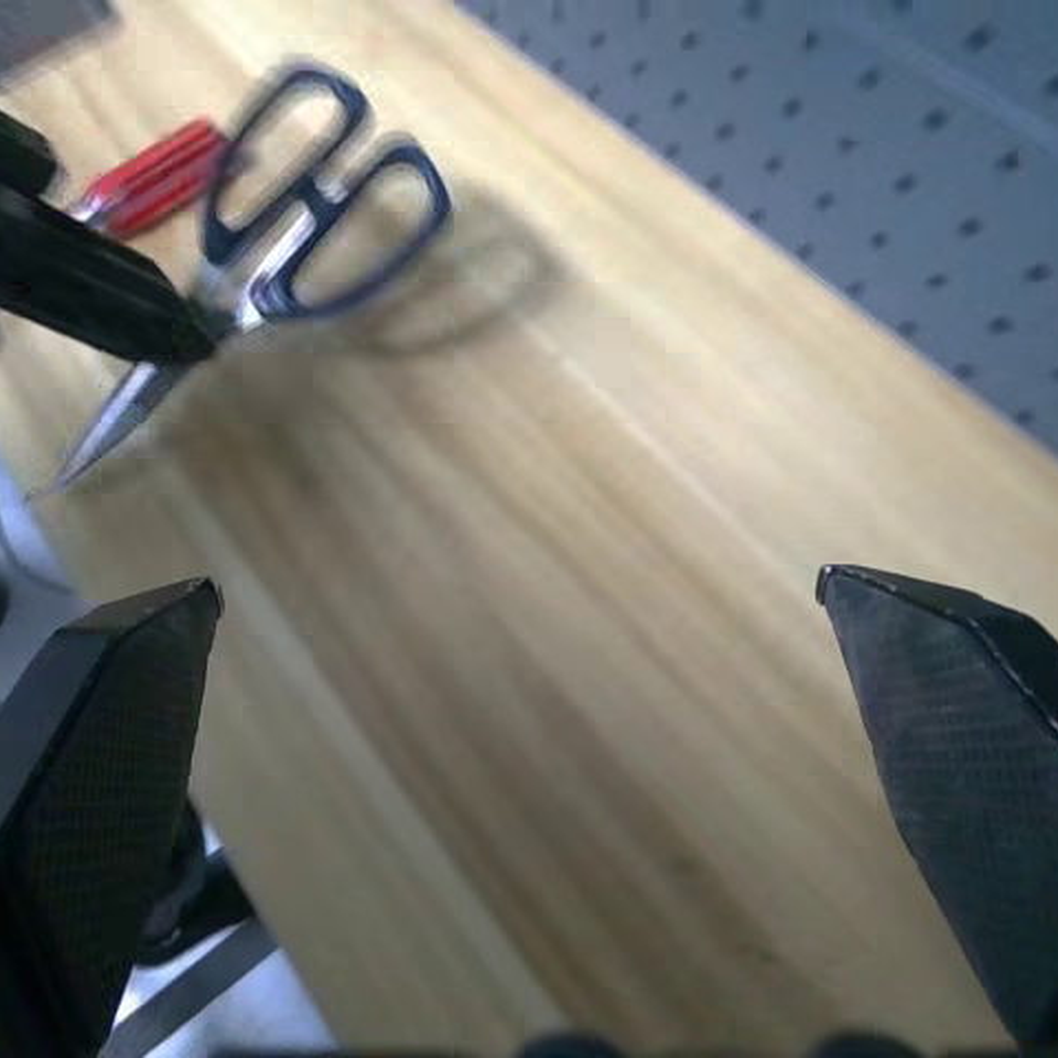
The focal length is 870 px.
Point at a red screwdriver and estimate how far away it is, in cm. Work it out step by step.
Position in the image: (153, 175)
Edge pixels: (137, 155), (173, 215)
Apparent size = sqrt((173 - 137)**2 + (215 - 155)**2) = 70 px
True size ~ 2.7 cm
Distance = focal length * true size / apparent size = 870 * 2.7 / 70 = 33.6 cm
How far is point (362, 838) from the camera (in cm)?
24.9
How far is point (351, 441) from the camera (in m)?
0.303
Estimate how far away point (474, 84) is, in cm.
37.1
